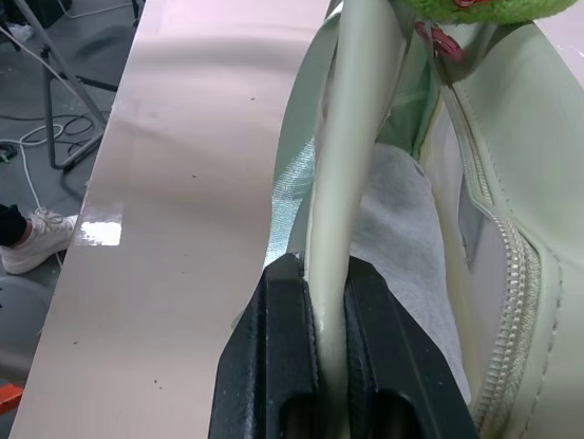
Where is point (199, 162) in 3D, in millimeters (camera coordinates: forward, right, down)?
(323, -73, -45)

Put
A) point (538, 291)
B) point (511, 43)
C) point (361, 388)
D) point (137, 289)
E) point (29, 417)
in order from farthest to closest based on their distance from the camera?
1. point (137, 289)
2. point (29, 417)
3. point (511, 43)
4. point (538, 291)
5. point (361, 388)

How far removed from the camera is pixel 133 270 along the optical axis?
0.808 feet

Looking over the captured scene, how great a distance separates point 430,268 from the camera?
5.80 inches

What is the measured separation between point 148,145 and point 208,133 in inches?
2.00

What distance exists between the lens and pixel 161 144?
34.1cm

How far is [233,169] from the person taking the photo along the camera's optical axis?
0.317 meters

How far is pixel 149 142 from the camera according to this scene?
34.3 cm

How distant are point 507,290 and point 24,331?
376 mm

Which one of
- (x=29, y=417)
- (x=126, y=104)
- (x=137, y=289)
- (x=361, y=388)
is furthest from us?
(x=126, y=104)

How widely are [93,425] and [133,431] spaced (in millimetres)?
19

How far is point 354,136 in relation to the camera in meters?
0.086

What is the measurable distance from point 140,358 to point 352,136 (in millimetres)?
172

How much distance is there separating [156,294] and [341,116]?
18.2 cm

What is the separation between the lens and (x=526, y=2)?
130 millimetres

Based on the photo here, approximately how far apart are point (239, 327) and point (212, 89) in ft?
1.224

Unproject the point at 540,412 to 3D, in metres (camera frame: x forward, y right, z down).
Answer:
(0.077, 0.045, 0.035)

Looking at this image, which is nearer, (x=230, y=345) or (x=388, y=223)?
(x=230, y=345)

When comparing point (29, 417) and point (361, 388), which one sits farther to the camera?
point (29, 417)

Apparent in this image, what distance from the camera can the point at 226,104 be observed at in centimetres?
38.6

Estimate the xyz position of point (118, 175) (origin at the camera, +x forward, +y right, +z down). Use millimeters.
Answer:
(314, -133, -34)

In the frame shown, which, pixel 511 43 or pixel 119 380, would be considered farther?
pixel 119 380

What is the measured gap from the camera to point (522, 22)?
137 mm
